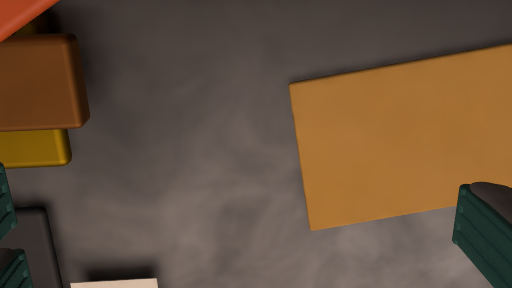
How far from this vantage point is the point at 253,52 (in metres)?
0.264

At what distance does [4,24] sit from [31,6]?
0.013m

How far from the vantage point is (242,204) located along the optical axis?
0.980 feet

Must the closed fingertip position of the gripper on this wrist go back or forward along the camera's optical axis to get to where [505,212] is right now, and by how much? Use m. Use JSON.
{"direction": "back", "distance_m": 0.017}

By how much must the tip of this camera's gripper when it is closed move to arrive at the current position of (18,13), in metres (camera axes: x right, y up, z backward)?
(-0.089, 0.073, -0.053)

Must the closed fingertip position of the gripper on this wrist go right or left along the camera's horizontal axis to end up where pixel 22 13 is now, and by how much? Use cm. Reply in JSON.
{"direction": "left", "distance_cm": 8.8}

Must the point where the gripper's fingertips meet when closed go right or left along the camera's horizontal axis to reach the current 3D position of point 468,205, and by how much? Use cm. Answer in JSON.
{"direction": "right", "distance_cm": 6.0}

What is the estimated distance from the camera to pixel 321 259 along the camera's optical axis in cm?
31.7

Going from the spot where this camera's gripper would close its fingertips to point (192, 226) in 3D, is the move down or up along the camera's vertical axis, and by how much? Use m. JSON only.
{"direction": "down", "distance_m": 0.031}

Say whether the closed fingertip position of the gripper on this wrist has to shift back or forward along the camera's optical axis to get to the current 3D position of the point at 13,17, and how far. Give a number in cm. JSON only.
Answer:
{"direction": "forward", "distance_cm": 5.4}

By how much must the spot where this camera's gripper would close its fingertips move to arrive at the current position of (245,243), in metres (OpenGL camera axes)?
(-0.003, -0.043, -0.178)

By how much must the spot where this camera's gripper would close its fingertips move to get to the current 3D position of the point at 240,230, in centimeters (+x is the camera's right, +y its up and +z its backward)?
(-0.6, -3.4, -17.5)

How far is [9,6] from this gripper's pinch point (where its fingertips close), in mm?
130

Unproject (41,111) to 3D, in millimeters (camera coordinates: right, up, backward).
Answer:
(-109, 17, -239)

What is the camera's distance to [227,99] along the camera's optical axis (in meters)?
0.273

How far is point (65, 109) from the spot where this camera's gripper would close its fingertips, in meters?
0.149

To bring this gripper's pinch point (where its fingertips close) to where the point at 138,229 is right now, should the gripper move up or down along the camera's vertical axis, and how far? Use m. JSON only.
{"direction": "down", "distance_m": 0.033}

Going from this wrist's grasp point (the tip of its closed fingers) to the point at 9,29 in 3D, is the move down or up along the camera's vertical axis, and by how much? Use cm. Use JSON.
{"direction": "up", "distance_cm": 6.8}
